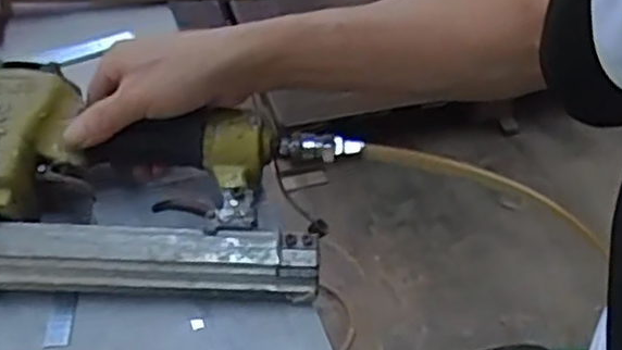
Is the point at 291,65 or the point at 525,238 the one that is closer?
the point at 291,65

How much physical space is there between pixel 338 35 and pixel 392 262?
942 millimetres

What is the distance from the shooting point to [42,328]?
0.45 meters

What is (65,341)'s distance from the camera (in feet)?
1.44

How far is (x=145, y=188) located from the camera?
52.8cm

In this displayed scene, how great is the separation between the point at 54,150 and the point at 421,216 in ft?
3.19

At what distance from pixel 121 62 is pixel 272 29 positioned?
9.8 centimetres

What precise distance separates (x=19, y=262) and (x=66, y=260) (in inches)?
1.05

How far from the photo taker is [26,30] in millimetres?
664

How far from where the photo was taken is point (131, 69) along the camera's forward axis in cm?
47.7

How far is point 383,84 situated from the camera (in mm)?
465

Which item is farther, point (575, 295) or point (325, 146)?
point (575, 295)

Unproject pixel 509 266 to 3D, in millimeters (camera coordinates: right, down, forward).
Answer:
(344, 159, 1290)

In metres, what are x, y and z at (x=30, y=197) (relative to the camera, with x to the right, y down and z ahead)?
(-0.171, 0.014, 0.475)

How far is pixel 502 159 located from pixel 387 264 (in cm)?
30.0

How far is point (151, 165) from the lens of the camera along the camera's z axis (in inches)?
20.73

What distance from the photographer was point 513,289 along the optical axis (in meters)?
1.28

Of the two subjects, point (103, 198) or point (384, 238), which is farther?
point (384, 238)

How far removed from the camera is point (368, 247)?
137.7 cm

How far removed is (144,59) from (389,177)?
3.085 ft

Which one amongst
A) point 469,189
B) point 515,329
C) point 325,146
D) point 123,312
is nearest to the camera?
point 123,312

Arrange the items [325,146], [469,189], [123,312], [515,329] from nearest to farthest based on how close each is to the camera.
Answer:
[123,312] → [325,146] → [515,329] → [469,189]

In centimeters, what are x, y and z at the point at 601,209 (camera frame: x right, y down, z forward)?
(57.3, 6.7, 145.6)
